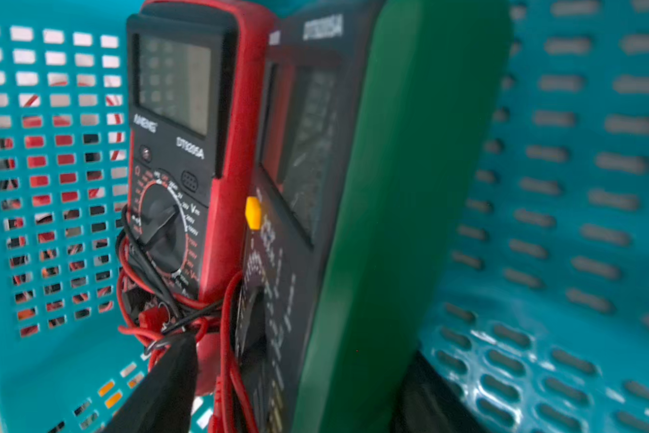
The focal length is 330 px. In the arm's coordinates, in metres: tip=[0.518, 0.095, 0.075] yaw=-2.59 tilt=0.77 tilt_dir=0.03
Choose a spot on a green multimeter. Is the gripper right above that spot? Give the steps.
Green multimeter: pixel (340, 193)
Going straight down, the gripper lands at: (286, 356)
Gap right in the picture: about 0.025 m
Gap up in the picture: about 0.049 m
Picture right, in the arm's axes = (cos(yaw), sin(yaw)) = (cos(-2.59), sin(-2.59)) = (-0.852, -0.524)
Picture up, in the arm's axes = (-sin(yaw), cos(yaw)) = (0.524, -0.852)
Move = gap right * picture right + gap up * picture up = 0.025 * (-0.852, -0.524) + 0.049 * (0.524, -0.852) = (0.004, -0.055) m
Target = tip + move = (0.518, 0.095) + (0.004, -0.055) = (0.522, 0.040) m
Length of the move = sqrt(0.004^2 + (-0.055)^2) = 0.055 m
Lined up (within 0.02 m)? 0.055 >= 0.02, so no
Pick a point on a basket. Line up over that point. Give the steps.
Basket: pixel (593, 330)
Going straight down, the gripper lands at: (286, 356)
Gap right in the picture: about 0.067 m
Gap up in the picture: about 0.008 m
Picture right, in the arm's axes = (cos(yaw), sin(yaw)) = (cos(-2.59), sin(-2.59)) = (-0.852, -0.524)
Picture up, in the arm's axes = (-sin(yaw), cos(yaw)) = (0.524, -0.852)
Move = gap right * picture right + gap up * picture up = 0.067 * (-0.852, -0.524) + 0.008 * (0.524, -0.852) = (-0.053, -0.042) m
Target = tip + move = (0.518, 0.095) + (-0.053, -0.042) = (0.465, 0.053) m
Length of the move = sqrt((-0.053)^2 + (-0.042)^2) = 0.068 m
Lined up to begin with (within 0.02 m)? 0.068 >= 0.02, so no
